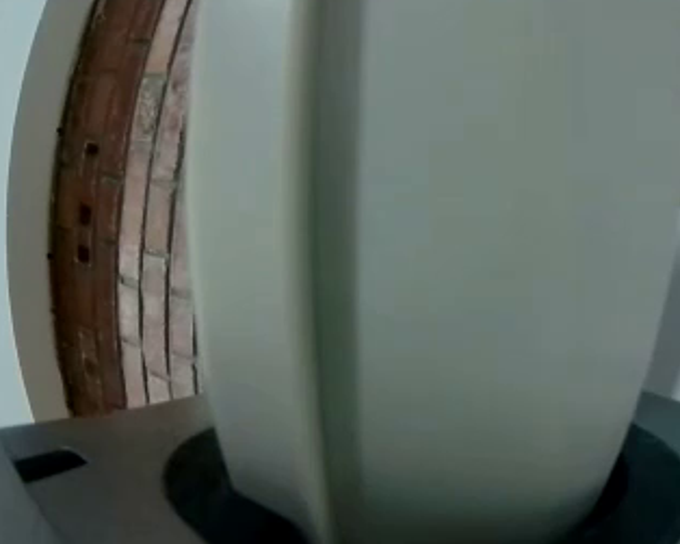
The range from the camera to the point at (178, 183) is 0.537 m.
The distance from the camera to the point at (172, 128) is 0.514 m.
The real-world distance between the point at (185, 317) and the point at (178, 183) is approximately 0.234 m.
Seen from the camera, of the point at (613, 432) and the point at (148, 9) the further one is the point at (148, 9).
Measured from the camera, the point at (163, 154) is 0.528 m away.
